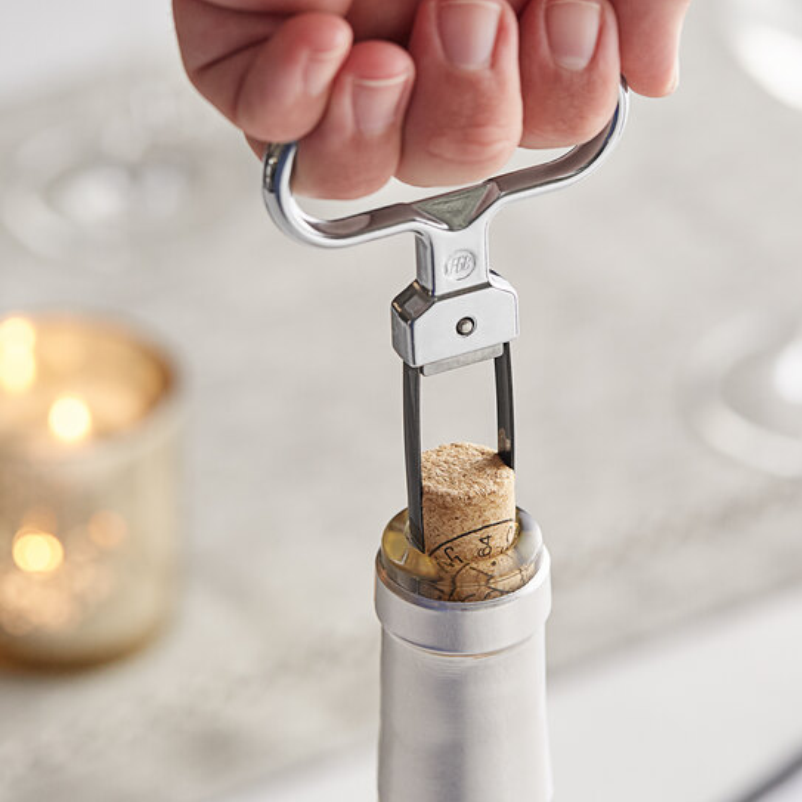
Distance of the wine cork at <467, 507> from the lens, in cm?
37.3 cm
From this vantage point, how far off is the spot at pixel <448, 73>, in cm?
36.6 cm
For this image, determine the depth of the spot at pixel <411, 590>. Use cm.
37.4 cm
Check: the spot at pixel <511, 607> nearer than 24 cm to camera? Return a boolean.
false
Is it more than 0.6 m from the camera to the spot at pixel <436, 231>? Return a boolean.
false
